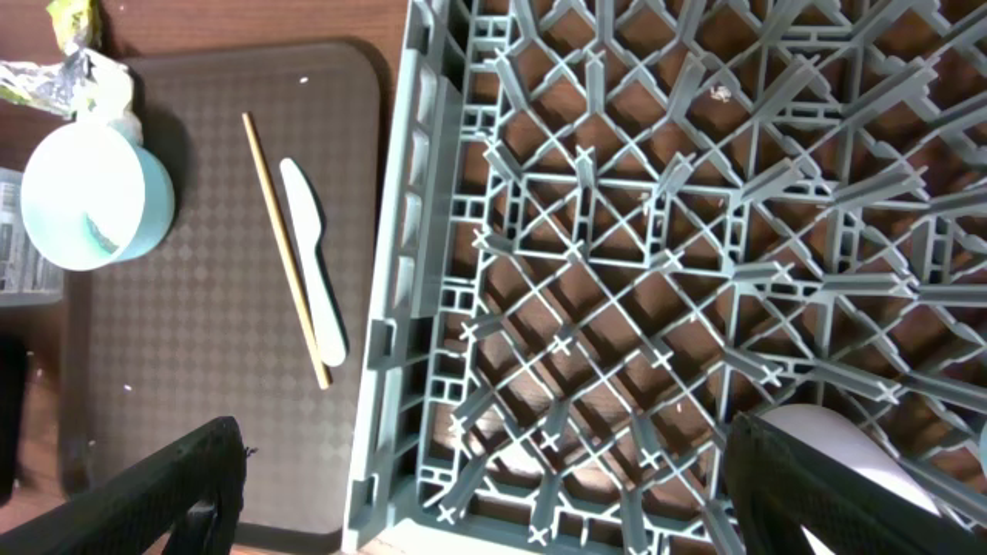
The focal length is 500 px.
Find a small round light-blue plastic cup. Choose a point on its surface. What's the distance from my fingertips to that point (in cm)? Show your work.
Where the fingertips would meet: pixel (487, 458), depth ≈ 9.5 cm
Small round light-blue plastic cup: pixel (97, 193), depth ≈ 43.9 cm
Forward = object depth - fingertip depth = 43.9 - 9.5 = 34.4 cm
Right of the fingertips ≈ -34.6 cm
Down from the fingertips ≈ -10.7 cm
Distance = sqrt(forward^2 + right^2 + down^2) = sqrt(34.4^2 + (-34.6)^2 + (-10.7)^2) = 50.0 cm
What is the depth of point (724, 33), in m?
0.341
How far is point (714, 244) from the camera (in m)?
0.332
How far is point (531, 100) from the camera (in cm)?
36.5
